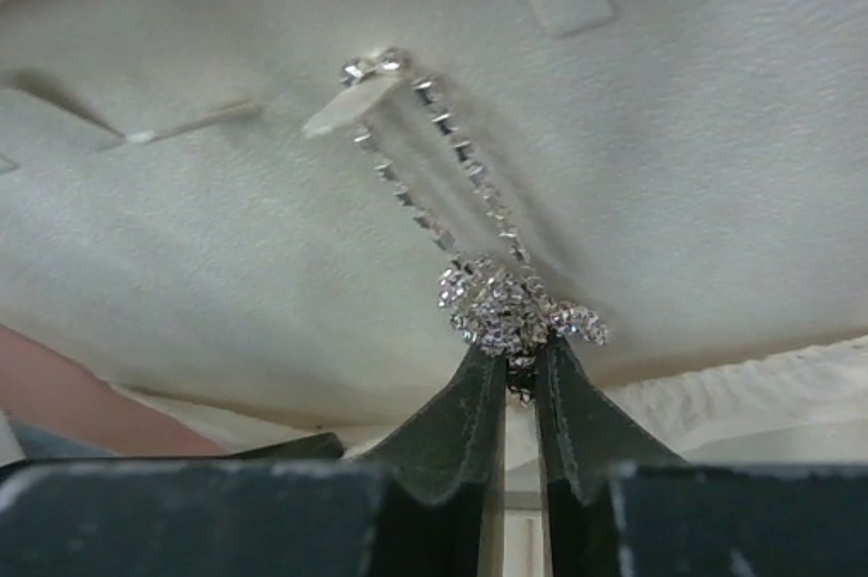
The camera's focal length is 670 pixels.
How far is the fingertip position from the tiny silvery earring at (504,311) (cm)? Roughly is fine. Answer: About 3 cm
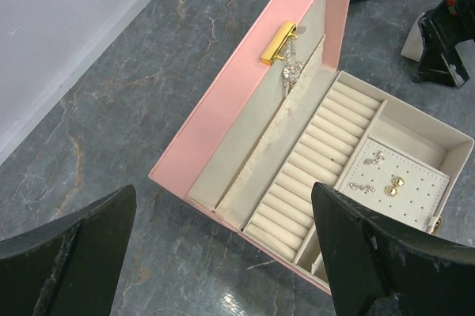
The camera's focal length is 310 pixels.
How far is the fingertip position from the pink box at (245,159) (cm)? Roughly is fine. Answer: About 16 cm
